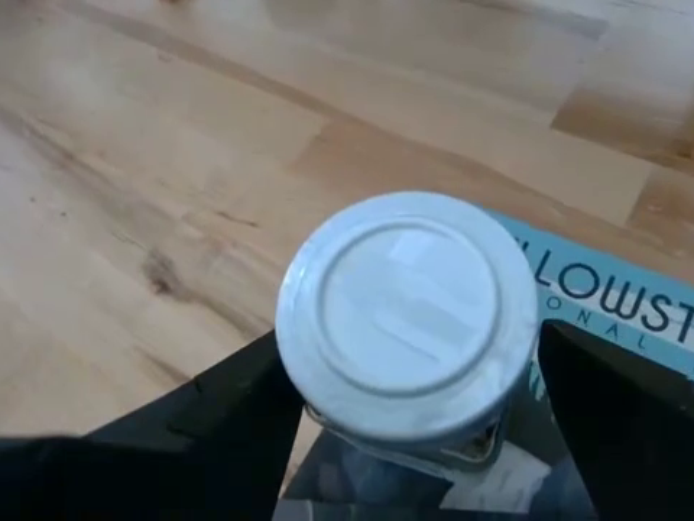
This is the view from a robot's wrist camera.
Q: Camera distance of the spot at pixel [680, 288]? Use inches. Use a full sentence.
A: The spot at pixel [680, 288] is at a depth of 6.6 inches.
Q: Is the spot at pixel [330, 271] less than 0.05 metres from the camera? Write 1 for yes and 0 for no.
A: 0
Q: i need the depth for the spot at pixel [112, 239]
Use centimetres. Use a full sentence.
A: The camera is separated from the spot at pixel [112, 239] by 26.1 centimetres.
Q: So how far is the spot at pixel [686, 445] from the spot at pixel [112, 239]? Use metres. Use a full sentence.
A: A string stretched from the spot at pixel [686, 445] to the spot at pixel [112, 239] would measure 0.265 metres.
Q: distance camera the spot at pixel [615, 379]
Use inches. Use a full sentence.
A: Along the camera's viewing axis, the spot at pixel [615, 379] is 3.0 inches out.
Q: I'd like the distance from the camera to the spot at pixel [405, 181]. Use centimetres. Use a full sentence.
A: Relative to the camera, the spot at pixel [405, 181] sits at a depth of 23.2 centimetres.
